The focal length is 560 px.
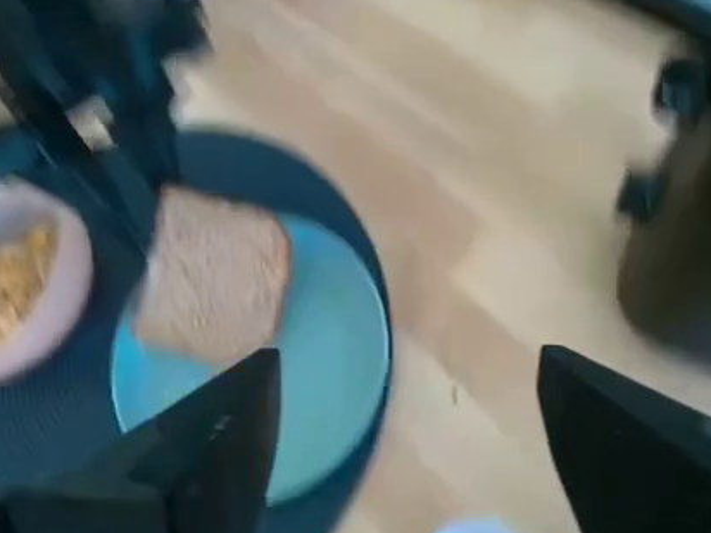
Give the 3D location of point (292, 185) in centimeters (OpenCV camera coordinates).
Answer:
(-4.7, -6.0, 42.1)

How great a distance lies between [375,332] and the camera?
35.4 centimetres

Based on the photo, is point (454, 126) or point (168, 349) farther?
point (454, 126)

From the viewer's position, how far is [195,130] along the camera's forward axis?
0.46m

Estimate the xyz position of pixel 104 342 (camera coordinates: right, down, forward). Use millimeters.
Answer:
(-183, 55, 407)

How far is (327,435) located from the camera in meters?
0.34

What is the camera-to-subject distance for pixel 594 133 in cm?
38.7

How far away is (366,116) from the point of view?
0.43m

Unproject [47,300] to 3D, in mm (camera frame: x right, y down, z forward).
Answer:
(-202, 23, 365)

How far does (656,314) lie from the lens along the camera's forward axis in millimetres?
283

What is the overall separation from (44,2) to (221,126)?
201 millimetres

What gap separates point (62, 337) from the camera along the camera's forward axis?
1.358 ft

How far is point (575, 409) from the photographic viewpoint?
0.09 m

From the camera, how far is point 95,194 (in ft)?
0.98

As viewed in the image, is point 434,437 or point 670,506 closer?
point 670,506

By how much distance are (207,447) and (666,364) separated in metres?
0.32

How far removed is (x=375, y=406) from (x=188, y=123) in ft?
0.95

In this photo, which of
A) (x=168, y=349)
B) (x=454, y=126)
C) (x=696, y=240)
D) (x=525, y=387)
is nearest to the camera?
(x=696, y=240)

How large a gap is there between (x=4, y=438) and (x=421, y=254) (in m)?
0.33

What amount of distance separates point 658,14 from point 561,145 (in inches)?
4.86

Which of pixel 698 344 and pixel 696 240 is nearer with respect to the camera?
pixel 696 240

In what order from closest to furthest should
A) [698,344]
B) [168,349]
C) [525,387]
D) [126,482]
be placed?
[126,482]
[698,344]
[525,387]
[168,349]

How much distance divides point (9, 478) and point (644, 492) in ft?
1.42
